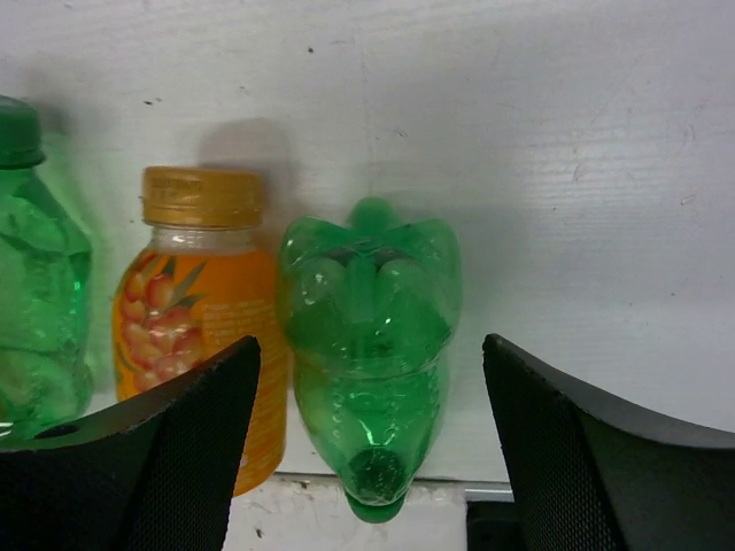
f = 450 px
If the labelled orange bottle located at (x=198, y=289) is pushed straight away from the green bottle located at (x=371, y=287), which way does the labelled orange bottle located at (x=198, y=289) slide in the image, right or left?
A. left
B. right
A
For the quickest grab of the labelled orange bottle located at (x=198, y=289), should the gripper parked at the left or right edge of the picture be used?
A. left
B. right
A
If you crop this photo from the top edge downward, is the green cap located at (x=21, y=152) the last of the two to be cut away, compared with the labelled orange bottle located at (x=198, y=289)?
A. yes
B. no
B
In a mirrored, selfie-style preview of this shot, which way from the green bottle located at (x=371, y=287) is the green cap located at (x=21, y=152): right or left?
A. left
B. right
B
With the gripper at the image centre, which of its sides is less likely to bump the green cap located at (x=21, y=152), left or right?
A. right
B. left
A
